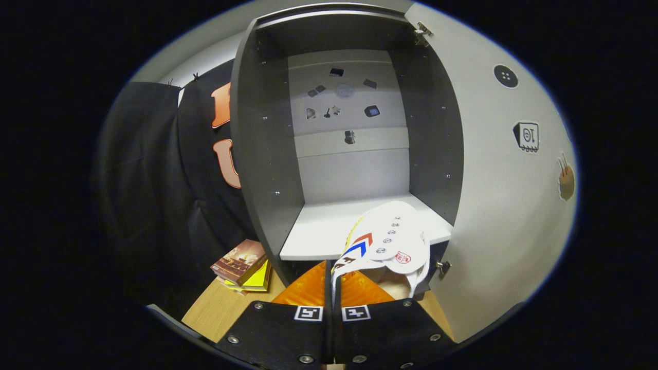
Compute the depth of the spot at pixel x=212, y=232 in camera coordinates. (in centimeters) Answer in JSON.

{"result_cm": 75.8}

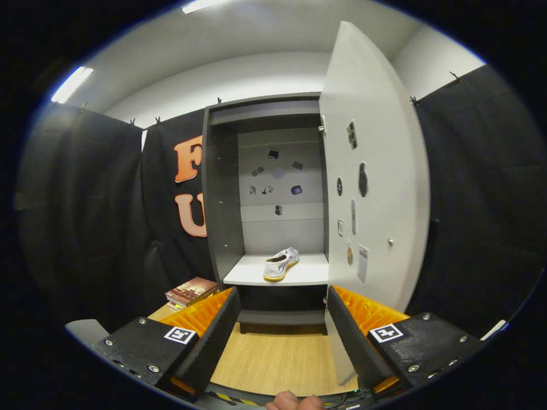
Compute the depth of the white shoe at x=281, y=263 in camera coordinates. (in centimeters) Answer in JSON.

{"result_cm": 52.1}

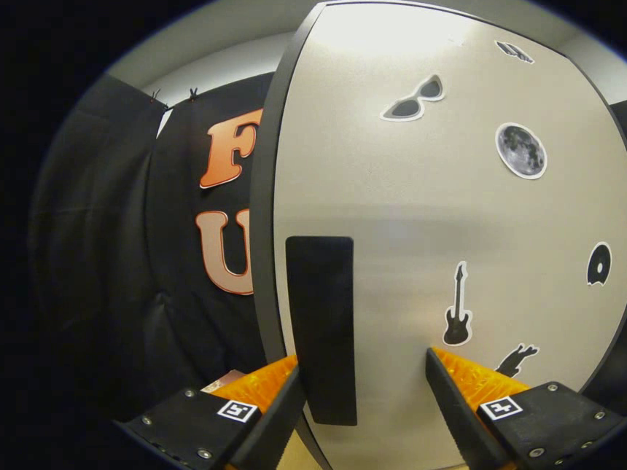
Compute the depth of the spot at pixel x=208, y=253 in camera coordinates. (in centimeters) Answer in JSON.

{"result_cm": 73.4}

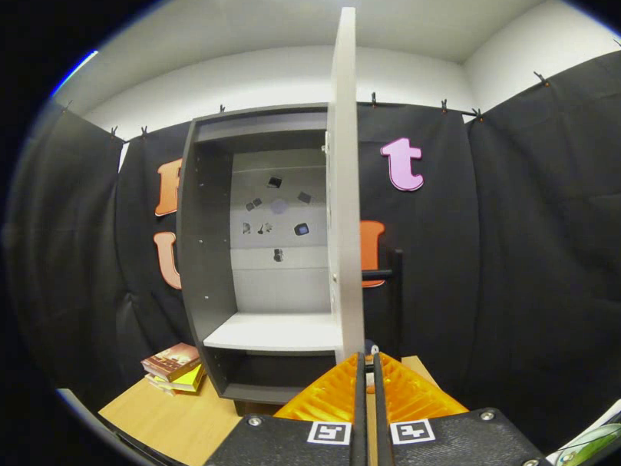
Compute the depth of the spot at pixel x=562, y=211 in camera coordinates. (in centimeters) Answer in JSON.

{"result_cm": 51.1}

